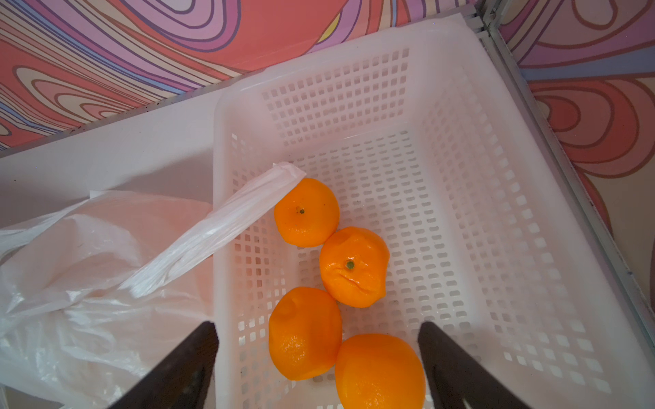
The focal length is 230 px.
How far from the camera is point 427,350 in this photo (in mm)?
92

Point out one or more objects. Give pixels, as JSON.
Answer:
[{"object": "white perforated basket", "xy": [354, 46]}]

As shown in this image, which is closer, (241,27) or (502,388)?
(502,388)

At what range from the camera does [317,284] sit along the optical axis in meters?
0.276

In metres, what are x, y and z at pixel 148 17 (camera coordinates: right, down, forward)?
(-0.249, -0.260, 0.340)

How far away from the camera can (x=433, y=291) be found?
9.82 inches

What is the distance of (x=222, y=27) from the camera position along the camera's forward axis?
1.191 ft

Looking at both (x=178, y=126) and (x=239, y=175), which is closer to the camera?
(x=239, y=175)

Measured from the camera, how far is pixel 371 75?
261 mm

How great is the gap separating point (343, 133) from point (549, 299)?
0.256 meters

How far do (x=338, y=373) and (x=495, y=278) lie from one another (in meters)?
0.164

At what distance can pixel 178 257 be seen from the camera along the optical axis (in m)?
0.166

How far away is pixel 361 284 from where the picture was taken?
0.218m

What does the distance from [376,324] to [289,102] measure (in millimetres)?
258

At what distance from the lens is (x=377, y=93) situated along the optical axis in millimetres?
279

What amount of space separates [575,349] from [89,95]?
0.723 m

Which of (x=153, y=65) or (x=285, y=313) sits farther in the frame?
(x=153, y=65)

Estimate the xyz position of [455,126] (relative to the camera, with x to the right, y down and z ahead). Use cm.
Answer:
(14.6, -7.6, 24.0)
